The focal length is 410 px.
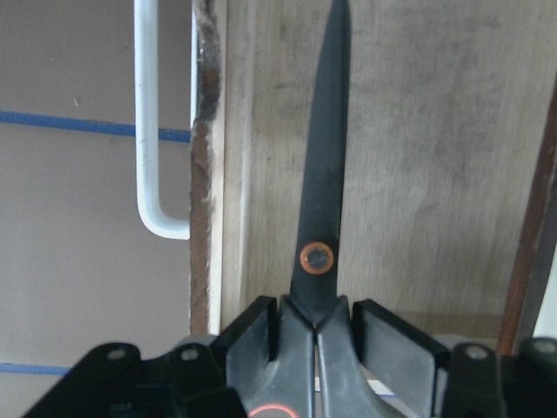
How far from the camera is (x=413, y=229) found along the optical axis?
251 mm

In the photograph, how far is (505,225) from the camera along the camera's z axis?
24.9 cm

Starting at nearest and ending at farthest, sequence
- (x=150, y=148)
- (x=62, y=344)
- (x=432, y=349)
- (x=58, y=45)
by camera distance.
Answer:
(x=432, y=349) < (x=150, y=148) < (x=58, y=45) < (x=62, y=344)

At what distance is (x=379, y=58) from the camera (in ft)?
0.756

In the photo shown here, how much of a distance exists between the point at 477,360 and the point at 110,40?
351mm

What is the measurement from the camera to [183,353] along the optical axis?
0.334 ft

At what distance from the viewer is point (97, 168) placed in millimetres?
358

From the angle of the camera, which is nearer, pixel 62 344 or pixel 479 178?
pixel 479 178

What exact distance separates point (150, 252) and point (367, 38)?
0.265 m

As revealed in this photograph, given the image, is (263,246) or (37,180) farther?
(37,180)

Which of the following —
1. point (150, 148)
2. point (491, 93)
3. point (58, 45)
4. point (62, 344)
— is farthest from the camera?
point (62, 344)

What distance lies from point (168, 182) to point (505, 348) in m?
0.285

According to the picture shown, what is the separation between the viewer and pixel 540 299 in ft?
0.559

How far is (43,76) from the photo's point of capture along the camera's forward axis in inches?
13.30

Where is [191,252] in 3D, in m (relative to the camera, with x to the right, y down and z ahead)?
(-0.043, 0.020, 0.186)

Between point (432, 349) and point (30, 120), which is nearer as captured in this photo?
point (432, 349)

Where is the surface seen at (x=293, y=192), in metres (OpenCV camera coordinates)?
(0.005, -0.009, 0.248)

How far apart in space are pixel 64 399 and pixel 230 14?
0.564 ft

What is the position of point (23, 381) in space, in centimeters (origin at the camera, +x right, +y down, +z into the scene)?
(-26.0, 17.2, 40.0)

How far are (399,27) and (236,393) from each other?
21.2 centimetres

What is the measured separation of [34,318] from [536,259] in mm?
415

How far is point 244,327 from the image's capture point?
0.120 m

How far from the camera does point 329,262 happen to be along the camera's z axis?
13.6 centimetres
